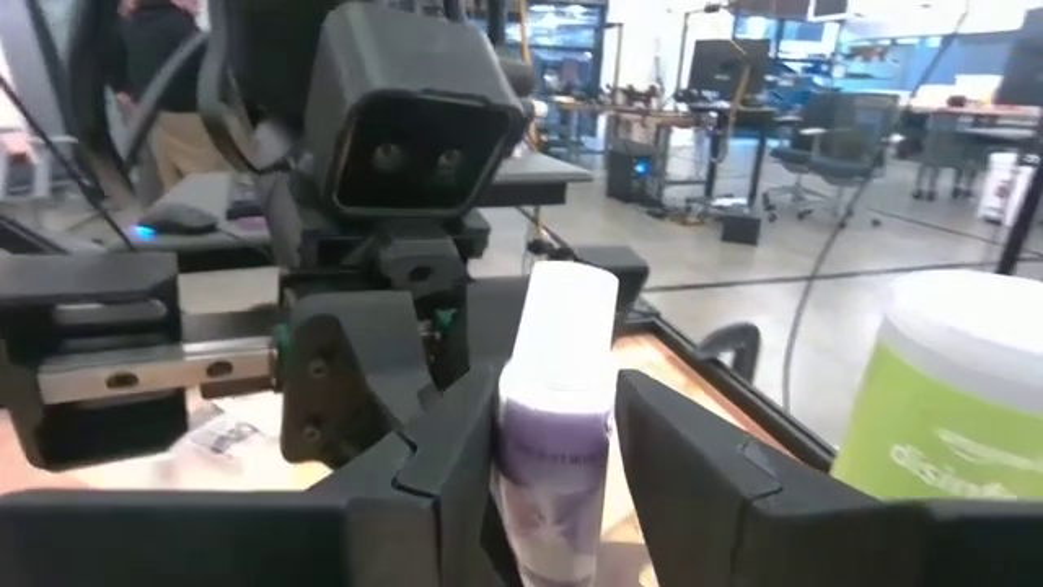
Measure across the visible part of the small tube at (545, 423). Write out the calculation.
Physical size ~ 1.9 cm
Edges: (498, 419), (609, 430)
Size in pixels = sqrt((609 - 498)**2 + (430 - 419)**2) = 112 px
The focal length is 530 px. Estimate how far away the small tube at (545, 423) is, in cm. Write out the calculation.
Distance from the camera = focal length * physical size / size in pixels = 530 * 1.9 / 112 = 9.0 cm
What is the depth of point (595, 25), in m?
5.302
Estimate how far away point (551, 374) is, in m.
0.091
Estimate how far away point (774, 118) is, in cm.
448.5
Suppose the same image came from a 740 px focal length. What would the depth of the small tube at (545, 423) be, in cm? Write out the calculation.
Distance from the camera = focal length * physical size / size in pixels = 740 * 1.9 / 112 = 12.6 cm
